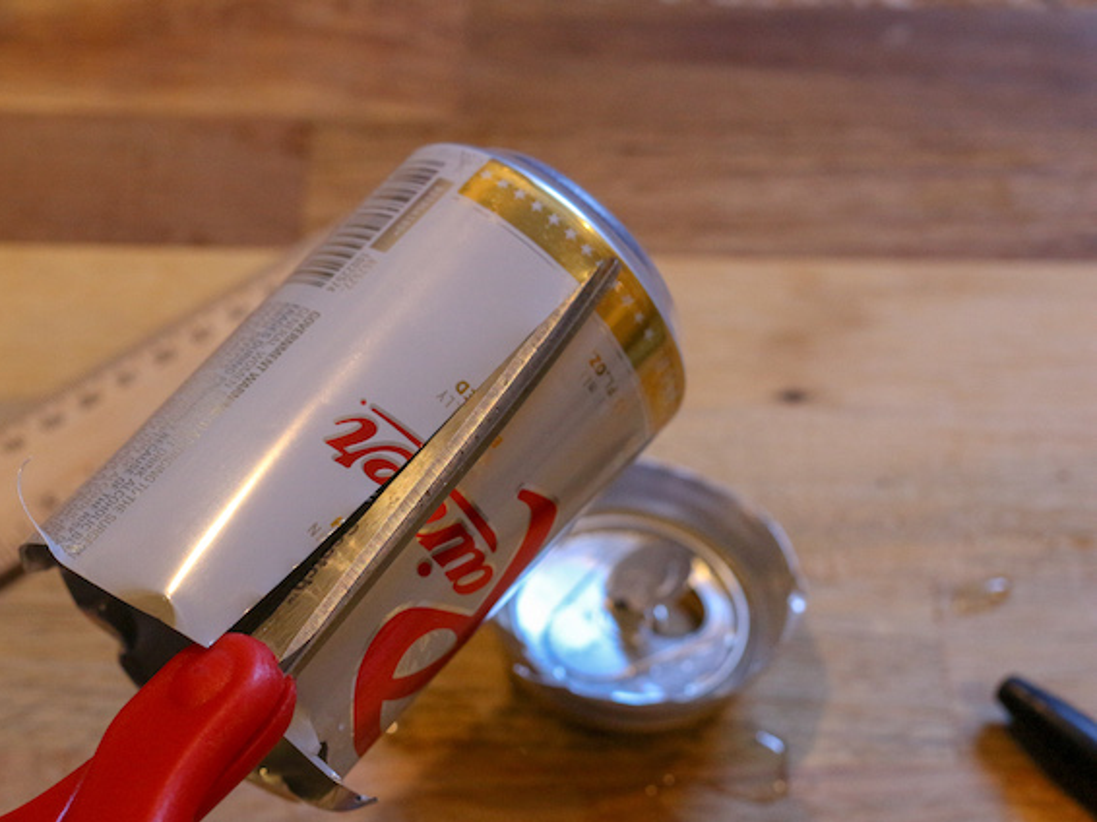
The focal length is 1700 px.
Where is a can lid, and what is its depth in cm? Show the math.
Location: (652, 603)
Edge pixels: (516, 677), (783, 534)
Apparent size = sqrt((783 - 516)^2 + (677 - 534)^2) = 303 px
Actual size ≈ 6.0 cm
Distance = focal length * actual size / apparent size = 1700 * 6.0 / 303 = 33.7 cm
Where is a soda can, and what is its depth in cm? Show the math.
Location: (369, 423)
Edge pixels: (136, 673), (607, 214)
Apparent size = sqrt((607 - 136)^2 + (673 - 214)^2) = 658 px
Actual size ≈ 10.3 cm
Distance = focal length * actual size / apparent size = 1700 * 10.3 / 658 = 26.6 cm
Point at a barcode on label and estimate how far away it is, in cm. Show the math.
Location: (367, 223)
Edge pixels: (289, 282), (438, 161)
Apparent size = sqrt((438 - 289)^2 + (282 - 161)^2) = 192 px
Actual size ≈ 3.2 cm
Distance = focal length * actual size / apparent size = 1700 * 3.2 / 192 = 28.3 cm
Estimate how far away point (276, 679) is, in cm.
24.5
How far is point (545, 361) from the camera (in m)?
0.267
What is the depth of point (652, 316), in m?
0.276
